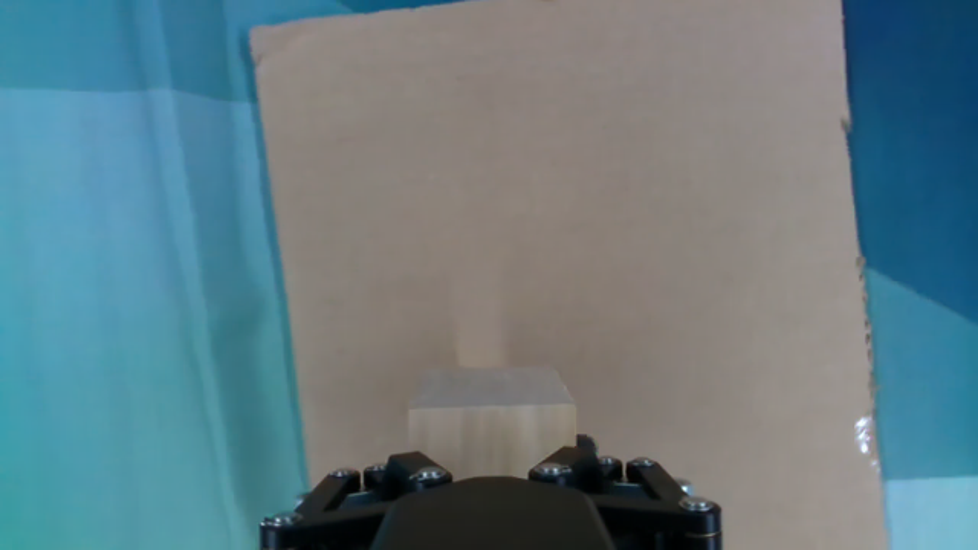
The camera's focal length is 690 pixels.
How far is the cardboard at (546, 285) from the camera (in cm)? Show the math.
True span: about 27.9 cm
Edge pixels: (291, 307), (855, 259)
Apparent span = sqrt((855 - 291)^2 + (307 - 259)^2) = 566 px
Depth = focal length * true span / apparent span = 690 * 27.9 / 566 = 34.0 cm
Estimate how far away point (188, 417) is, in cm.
33.7
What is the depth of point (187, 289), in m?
0.333
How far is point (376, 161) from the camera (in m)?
0.331
